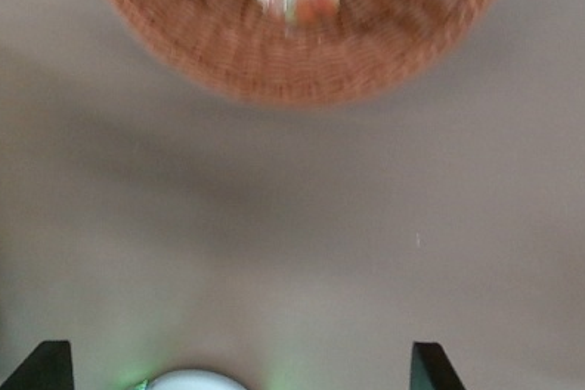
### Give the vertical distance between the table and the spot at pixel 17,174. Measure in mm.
0

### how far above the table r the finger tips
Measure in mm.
334

